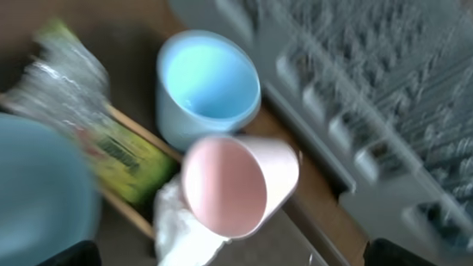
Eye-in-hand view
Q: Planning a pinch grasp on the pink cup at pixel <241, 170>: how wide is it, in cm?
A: 8.7
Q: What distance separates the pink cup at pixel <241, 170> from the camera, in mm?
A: 201
